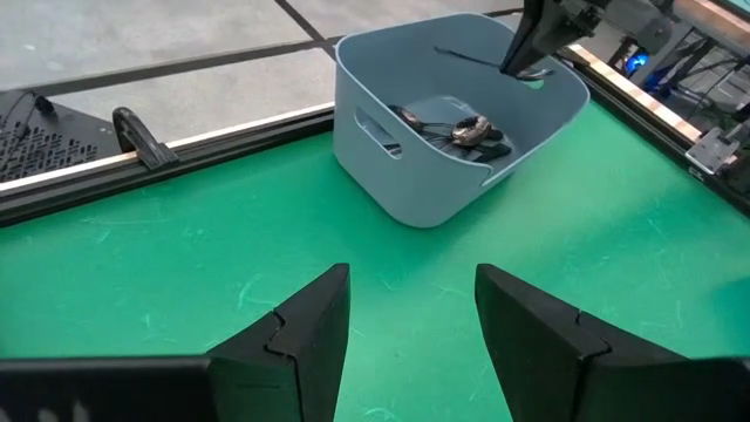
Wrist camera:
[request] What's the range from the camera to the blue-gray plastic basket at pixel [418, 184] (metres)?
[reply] 0.325
